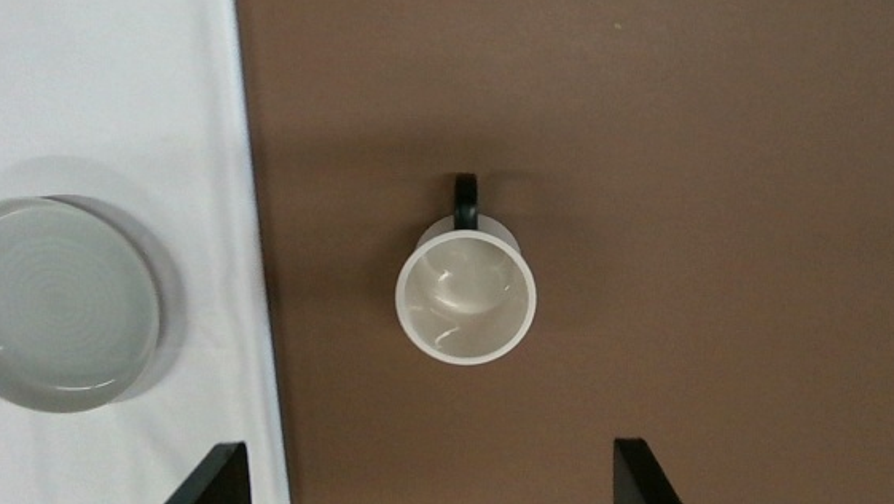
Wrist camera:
I need the approach-axis distance from the fingertips to the white mug located at (466, 303). Reply in plain English. -> Approx. 34.1cm.
side-to-side offset of the white mug located at (466, 303) from fingertips
Reply in plain English. -> 0.9cm right, approximately.
